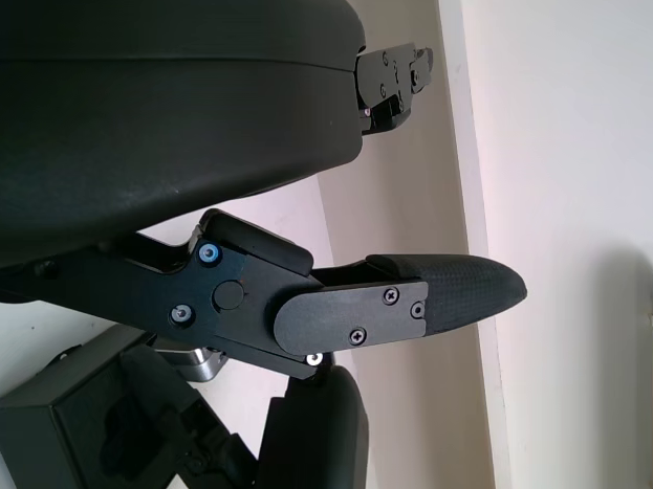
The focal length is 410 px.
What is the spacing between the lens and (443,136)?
1.703ft

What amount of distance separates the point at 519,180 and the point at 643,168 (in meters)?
0.17

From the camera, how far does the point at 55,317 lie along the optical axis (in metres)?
0.20

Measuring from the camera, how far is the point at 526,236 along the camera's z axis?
1.949 ft

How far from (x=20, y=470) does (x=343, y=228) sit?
43.8 cm

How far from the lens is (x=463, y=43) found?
0.49 meters

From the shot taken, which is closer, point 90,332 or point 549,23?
point 90,332

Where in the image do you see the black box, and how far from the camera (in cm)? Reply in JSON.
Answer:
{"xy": [63, 434], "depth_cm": 16.0}

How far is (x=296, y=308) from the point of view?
9.0 centimetres

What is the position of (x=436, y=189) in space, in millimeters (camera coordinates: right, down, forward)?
(144, -73, 538)

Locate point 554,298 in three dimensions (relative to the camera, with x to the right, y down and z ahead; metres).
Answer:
(0.346, 0.082, 0.620)

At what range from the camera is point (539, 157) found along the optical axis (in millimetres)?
563

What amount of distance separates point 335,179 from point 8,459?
0.44 metres

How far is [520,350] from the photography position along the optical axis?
646 millimetres

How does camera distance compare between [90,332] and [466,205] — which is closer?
[90,332]

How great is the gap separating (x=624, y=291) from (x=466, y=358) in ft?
0.88

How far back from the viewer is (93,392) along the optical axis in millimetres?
176

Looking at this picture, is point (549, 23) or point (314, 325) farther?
point (549, 23)

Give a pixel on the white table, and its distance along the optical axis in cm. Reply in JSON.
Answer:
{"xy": [578, 152], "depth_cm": 55.9}
